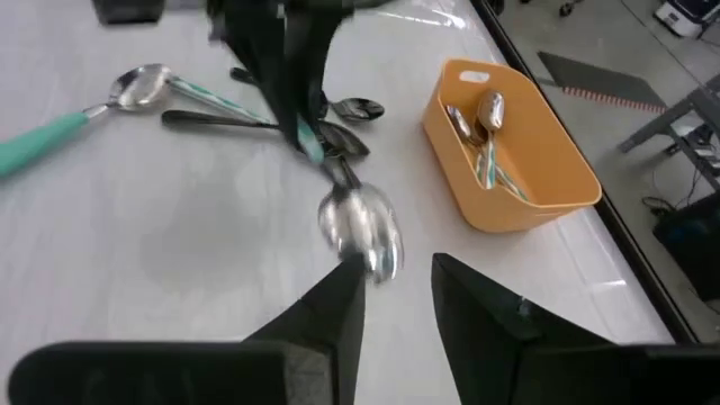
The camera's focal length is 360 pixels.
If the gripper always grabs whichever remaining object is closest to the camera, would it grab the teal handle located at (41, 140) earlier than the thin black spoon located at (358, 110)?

Yes.

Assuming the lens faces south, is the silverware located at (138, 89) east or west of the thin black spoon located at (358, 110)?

East.

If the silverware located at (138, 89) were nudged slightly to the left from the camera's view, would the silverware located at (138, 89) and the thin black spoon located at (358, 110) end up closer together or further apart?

Further apart.

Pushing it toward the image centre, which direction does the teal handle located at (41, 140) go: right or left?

Right.

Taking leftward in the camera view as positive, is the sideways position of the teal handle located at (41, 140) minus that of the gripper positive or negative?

Positive.

